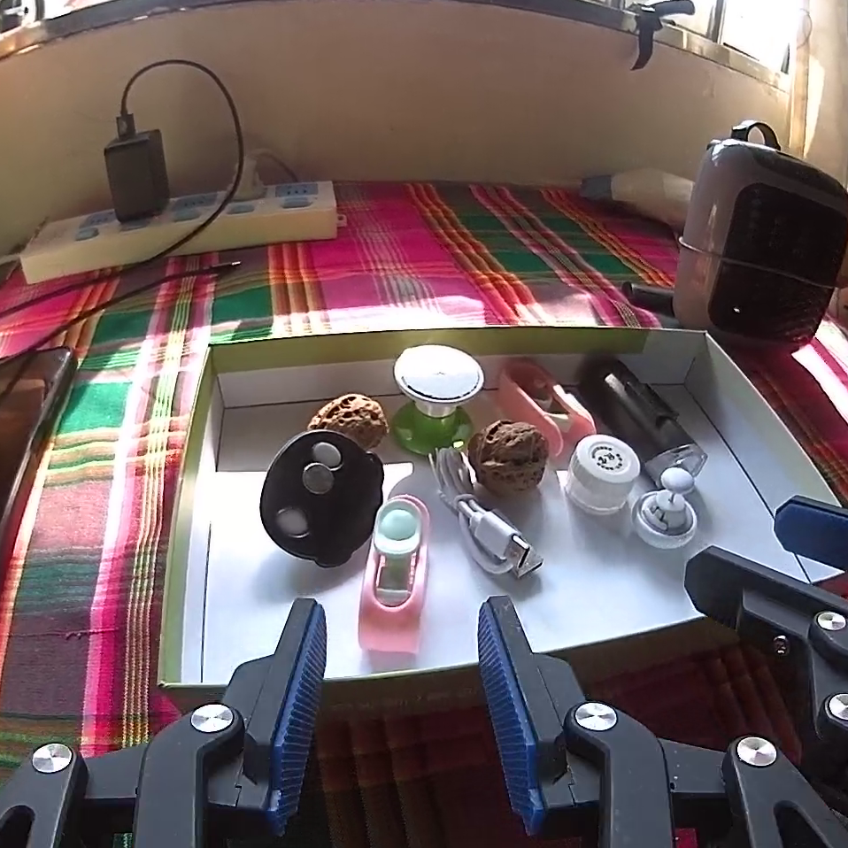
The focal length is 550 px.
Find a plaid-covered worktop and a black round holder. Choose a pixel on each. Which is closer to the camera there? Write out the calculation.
Plaid-covered worktop: pixel (48, 670), depth ≈ 14.8 cm
Black round holder: pixel (319, 497), depth ≈ 17.7 cm
Depths: 14.8 < 17.7
Closer: plaid-covered worktop
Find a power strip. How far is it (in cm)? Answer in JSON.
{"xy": [188, 219], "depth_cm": 34.7}
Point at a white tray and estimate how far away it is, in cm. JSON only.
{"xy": [588, 608], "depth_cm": 17.5}
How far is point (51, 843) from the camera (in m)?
0.047
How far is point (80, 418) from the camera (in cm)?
23.0
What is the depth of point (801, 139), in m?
0.370
